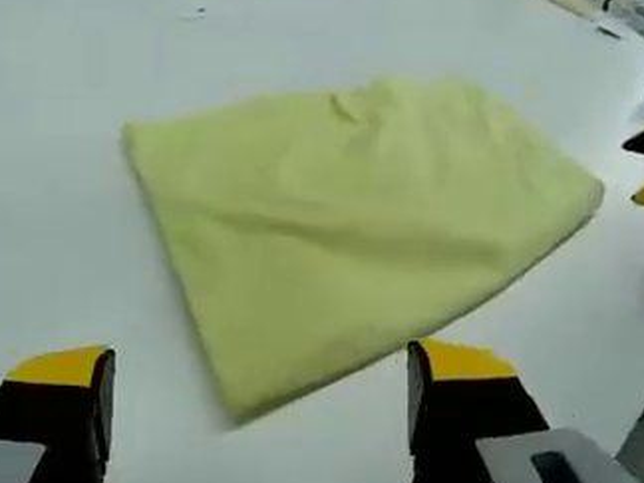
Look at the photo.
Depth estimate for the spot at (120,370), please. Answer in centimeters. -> 18.0 cm
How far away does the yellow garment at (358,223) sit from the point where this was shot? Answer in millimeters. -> 272 mm
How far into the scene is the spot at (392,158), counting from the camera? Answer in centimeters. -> 32.1 cm
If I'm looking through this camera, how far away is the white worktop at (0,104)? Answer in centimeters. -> 26.9 cm
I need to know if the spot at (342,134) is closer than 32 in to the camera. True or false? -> true
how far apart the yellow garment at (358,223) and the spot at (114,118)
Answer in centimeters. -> 20.2 cm
